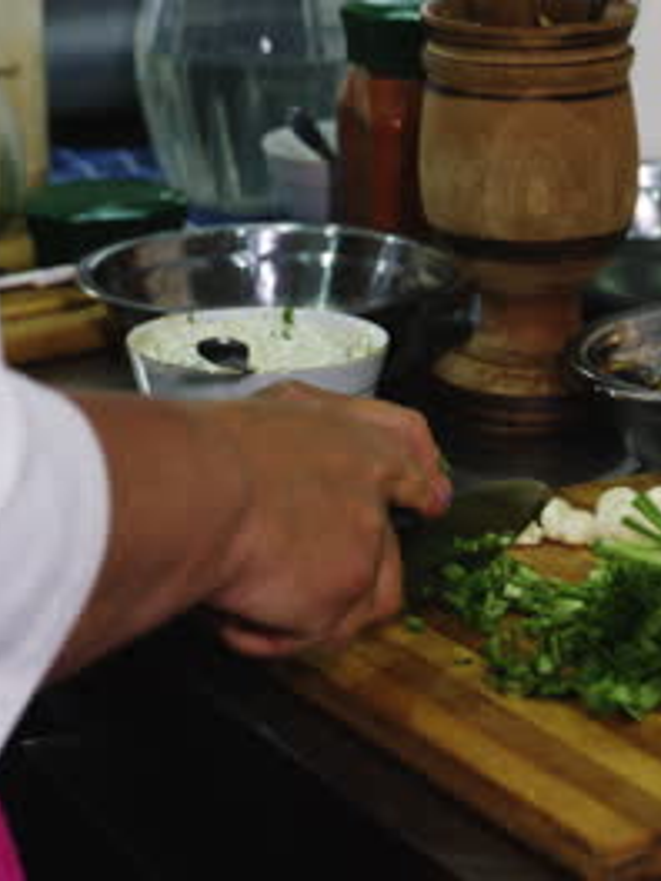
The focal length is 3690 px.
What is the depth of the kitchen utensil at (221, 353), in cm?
203.3
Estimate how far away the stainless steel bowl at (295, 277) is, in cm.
225.9
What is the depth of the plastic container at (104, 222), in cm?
236.3
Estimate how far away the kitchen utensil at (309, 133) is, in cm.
235.8
